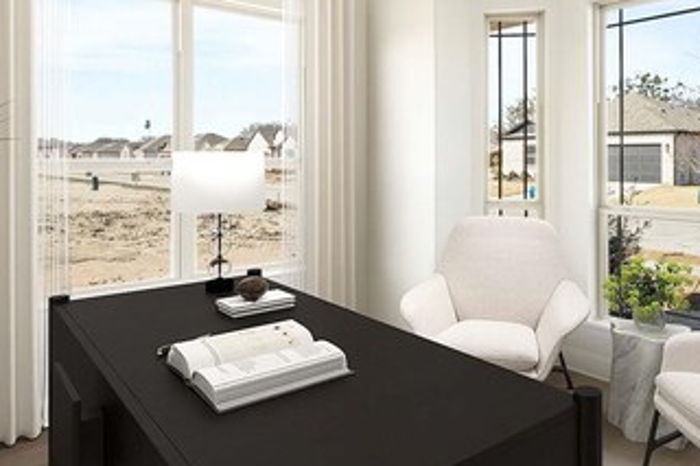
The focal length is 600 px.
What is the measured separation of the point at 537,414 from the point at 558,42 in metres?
3.00

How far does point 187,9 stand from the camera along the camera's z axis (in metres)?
3.33

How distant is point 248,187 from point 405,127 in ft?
5.96

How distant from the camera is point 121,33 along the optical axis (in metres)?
3.14

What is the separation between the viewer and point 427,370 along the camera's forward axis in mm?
1446

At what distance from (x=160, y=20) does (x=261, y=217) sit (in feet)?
4.37

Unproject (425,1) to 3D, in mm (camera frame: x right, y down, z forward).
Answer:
(472, -1452, 3541)

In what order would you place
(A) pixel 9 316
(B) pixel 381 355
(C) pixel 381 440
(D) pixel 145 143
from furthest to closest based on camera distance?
(D) pixel 145 143 → (A) pixel 9 316 → (B) pixel 381 355 → (C) pixel 381 440

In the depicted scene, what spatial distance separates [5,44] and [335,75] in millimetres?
1866

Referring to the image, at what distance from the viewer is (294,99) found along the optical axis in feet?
12.0

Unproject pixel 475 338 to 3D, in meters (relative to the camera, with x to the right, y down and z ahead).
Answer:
(0.59, 0.47, 2.87)

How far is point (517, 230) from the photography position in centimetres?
325

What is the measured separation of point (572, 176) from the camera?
3.61m

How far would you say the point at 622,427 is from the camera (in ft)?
9.67

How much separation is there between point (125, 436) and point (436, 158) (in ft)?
8.61

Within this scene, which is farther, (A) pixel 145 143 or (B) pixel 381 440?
(A) pixel 145 143

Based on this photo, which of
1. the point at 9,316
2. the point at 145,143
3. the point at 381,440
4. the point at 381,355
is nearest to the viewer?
the point at 381,440

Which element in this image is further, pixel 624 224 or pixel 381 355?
pixel 624 224

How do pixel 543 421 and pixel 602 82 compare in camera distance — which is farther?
pixel 602 82

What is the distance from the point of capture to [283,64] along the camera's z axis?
362 centimetres

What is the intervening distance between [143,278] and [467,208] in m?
1.97

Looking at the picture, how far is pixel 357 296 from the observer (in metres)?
4.13

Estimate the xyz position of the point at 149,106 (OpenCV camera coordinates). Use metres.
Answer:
(-1.11, -0.72, 3.28)
